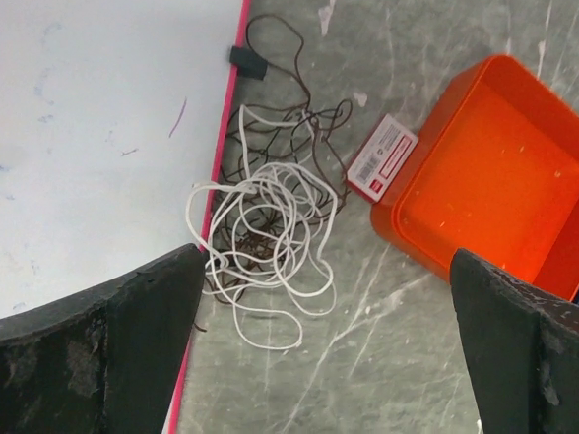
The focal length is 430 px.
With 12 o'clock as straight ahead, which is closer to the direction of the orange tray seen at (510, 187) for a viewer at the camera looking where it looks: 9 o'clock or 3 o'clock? 3 o'clock
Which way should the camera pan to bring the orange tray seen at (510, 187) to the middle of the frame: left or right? right
